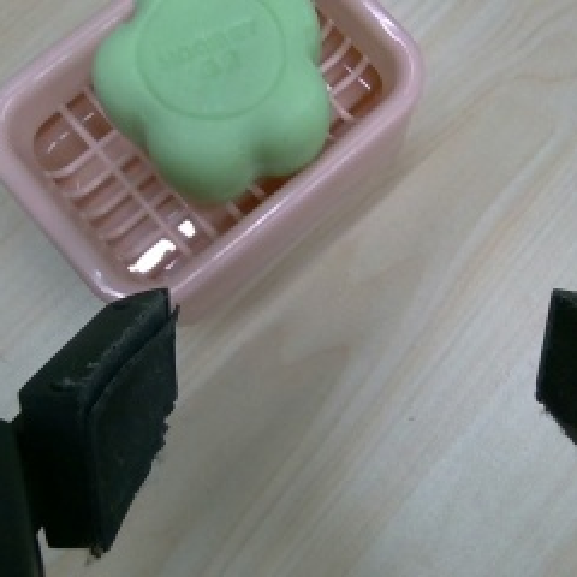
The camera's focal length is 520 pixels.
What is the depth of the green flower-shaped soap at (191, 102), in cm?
13.7
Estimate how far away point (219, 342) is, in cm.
17.5
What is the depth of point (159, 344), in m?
0.084
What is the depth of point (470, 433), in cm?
17.6
